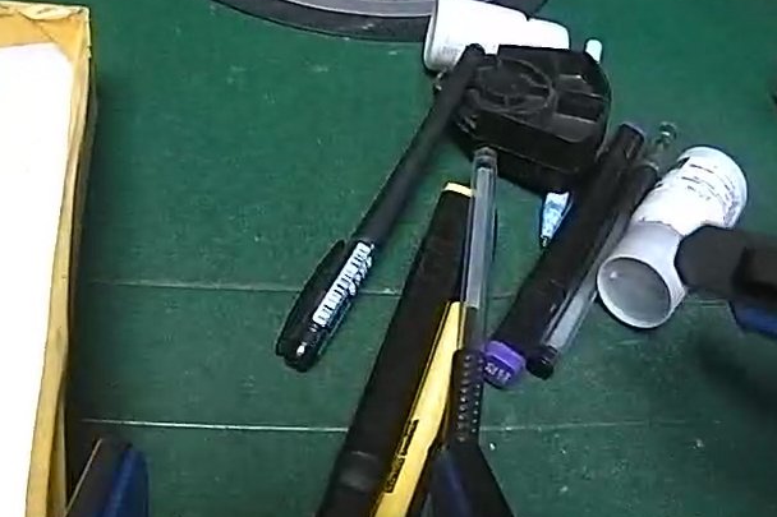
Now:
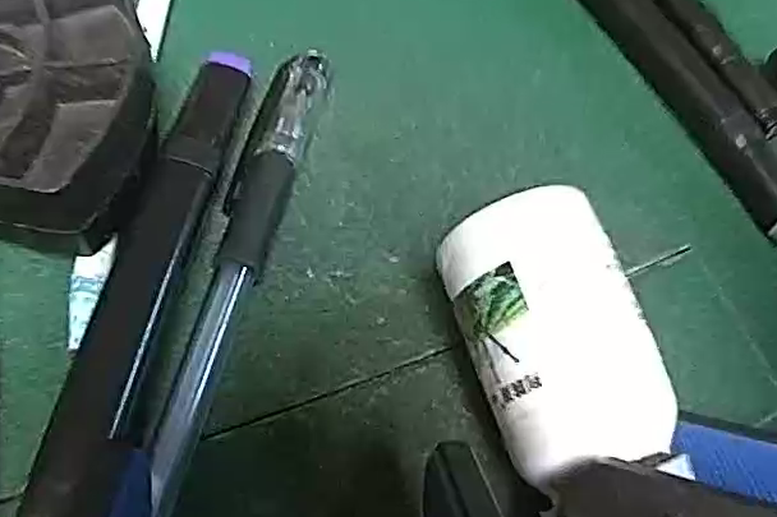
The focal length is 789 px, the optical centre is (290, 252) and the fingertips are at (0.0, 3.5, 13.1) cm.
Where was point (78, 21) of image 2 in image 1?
[568, 77]
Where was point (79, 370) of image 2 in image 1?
[554, 246]
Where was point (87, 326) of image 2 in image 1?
[558, 226]
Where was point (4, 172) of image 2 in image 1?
[535, 131]
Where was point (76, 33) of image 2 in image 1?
[568, 82]
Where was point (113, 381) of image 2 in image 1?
[578, 246]
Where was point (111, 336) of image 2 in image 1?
[578, 233]
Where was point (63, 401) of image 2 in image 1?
[545, 258]
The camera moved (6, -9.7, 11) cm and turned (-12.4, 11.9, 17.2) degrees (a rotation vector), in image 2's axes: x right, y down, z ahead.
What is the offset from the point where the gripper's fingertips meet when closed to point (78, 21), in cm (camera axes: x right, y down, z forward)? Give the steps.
Match in image 1: (568, 77)
Lens distortion: too large to triangulate
Depth by eye ≈ 15.6 cm
Right of the camera ≈ -4.4 cm
Down from the camera ≈ -4.9 cm
From the fingertips = (right, down, depth) - fingertips = (-4.4, -4.9, 15.6) - (0.0, 3.5, 13.1) = (-4.4, -8.4, 2.5) cm
Between the fingers? no
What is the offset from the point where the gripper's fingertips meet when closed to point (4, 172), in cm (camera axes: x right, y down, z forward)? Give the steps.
Match in image 1: (535, 131)
Lens distortion: too large to triangulate
Depth by eye ≈ 14.3 cm
Right of the camera ≈ -5.4 cm
Down from the camera ≈ -1.5 cm
From the fingertips = (right, down, depth) - fingertips = (-5.4, -1.5, 14.3) - (0.0, 3.5, 13.1) = (-5.4, -5.0, 1.2) cm
Between the fingers? no
